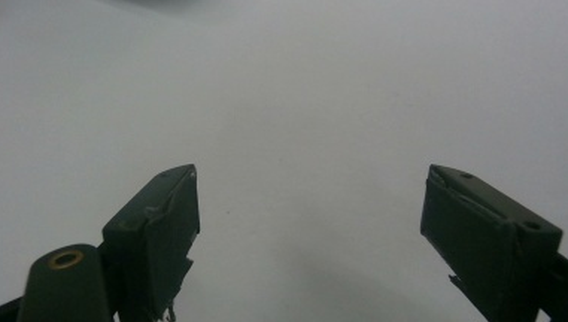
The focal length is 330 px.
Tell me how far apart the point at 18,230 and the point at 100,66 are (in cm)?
11.1

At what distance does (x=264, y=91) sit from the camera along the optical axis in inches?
7.93

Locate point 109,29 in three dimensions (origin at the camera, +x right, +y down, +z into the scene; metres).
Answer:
(-0.123, -0.093, 0.228)

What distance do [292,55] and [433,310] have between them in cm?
17.1

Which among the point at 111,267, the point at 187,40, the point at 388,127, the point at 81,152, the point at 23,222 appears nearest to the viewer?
the point at 111,267

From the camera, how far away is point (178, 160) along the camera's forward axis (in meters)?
0.170

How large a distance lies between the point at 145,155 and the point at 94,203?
0.033m

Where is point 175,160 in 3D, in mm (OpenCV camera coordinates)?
(-57, 0, 170)

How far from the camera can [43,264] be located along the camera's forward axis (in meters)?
0.062

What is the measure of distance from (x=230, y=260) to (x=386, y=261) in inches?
2.77

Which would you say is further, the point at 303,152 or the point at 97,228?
the point at 303,152

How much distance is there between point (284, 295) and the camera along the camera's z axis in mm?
136

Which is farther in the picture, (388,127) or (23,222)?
(388,127)

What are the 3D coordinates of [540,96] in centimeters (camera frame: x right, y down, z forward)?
(16.9, -4.3, 21.3)

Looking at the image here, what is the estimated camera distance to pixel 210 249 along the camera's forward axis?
0.476 ft

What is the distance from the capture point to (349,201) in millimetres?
162

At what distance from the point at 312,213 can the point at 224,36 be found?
147mm

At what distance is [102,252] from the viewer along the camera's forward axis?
0.066 m

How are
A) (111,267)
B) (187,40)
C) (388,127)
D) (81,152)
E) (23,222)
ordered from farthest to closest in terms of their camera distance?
1. (187,40)
2. (388,127)
3. (81,152)
4. (23,222)
5. (111,267)

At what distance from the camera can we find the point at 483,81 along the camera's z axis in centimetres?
21.8

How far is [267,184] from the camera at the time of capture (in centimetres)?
16.5

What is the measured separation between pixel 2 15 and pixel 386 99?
0.272m
